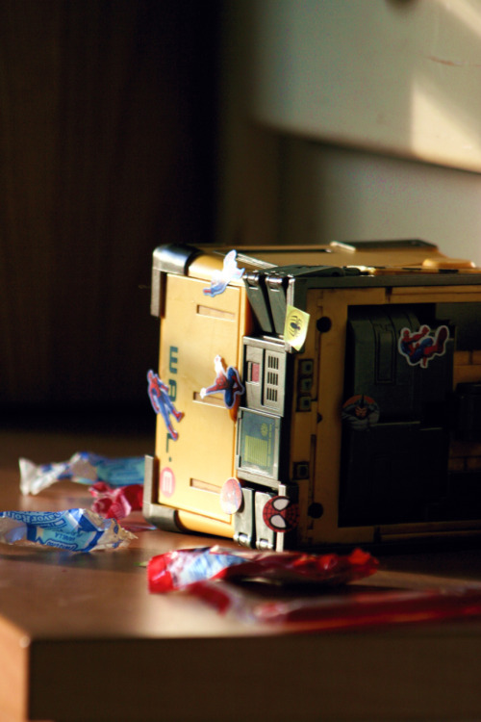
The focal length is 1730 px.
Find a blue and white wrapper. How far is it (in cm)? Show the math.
Pixel: (82, 472)
Endpoints: (20, 476), (143, 467)
Span in pixels = sqrt((143 - 20)^2 + (476 - 467)^2) = 123 px
True span: about 5.8 cm
Distance = focal length * true span / span in pixels = 1730 * 5.8 / 123 = 81.6 cm
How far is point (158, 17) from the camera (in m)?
0.972
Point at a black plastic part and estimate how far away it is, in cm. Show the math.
Pixel: (395, 420)
Endpoints: (392, 522), (397, 306)
Span in pixels = sqrt((397 - 392)^2 + (522 - 306)^2) = 216 px
True span: about 8.4 cm
Distance = focal length * true span / span in pixels = 1730 * 8.4 / 216 = 67.3 cm
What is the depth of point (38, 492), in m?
0.796
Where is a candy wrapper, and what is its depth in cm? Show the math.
Pixel: (255, 568)
Endpoints: (147, 570), (376, 566)
Span in pixels = sqrt((376 - 147)^2 + (570 - 566)^2) = 229 px
True span: about 8.5 cm
Distance = focal length * true span / span in pixels = 1730 * 8.5 / 229 = 64.2 cm
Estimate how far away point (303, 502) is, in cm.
66.8
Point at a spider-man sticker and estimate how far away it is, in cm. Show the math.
Pixel: (163, 402)
Endpoints: (149, 371), (178, 437)
Span in pixels = sqrt((178 - 149)^2 + (437 - 371)^2) = 72 px
True span: about 3.0 cm
Distance = focal length * true span / span in pixels = 1730 * 3.0 / 72 = 72.1 cm
